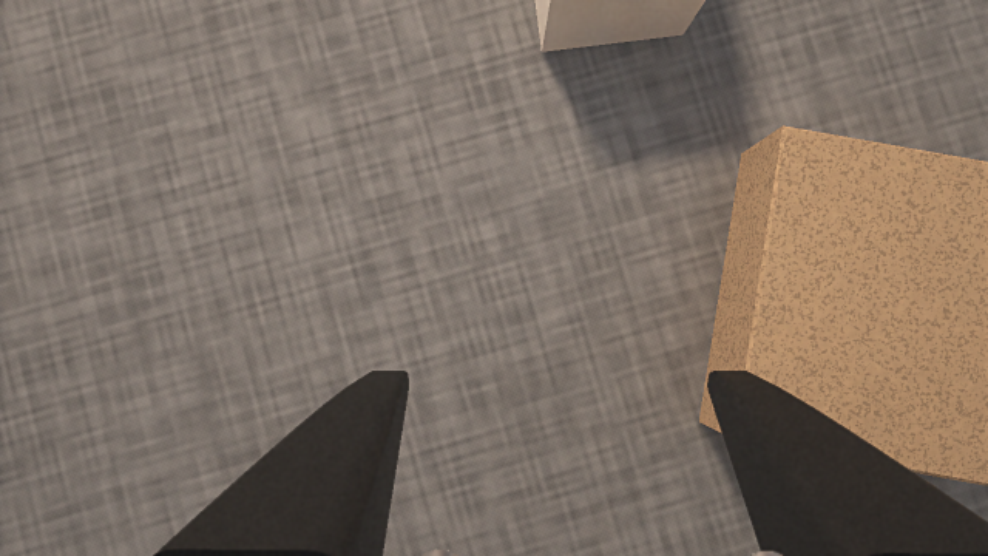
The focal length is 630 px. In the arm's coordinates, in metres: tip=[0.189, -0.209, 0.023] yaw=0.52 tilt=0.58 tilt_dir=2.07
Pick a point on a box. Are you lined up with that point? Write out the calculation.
Box: at (863, 292)
Spot straight below the gripper: (536, 358)
Gap right in the image ≈ 0.081 m
Gap up in the image ≈ 0.018 m
Image right, in the arm's axes = (cos(yaw), sin(yaw)) = (cos(0.52), sin(0.52)) = (0.868, 0.497)
Image up, in the arm's axes = (-sin(yaw), cos(yaw)) = (-0.497, 0.868)
Move = gap right * image right + gap up * image up = 0.081 * (0.868, 0.497) + 0.018 * (-0.497, 0.868) = (0.061, 0.056) m
Goal = tip + move = (0.189, -0.209) + (0.061, 0.056) = (0.250, -0.153) m
Length of the move = sqrt(0.061^2 + 0.056^2) = 0.083 m
Lined up (within 0.02 m)? 0.083 >= 0.02, so no
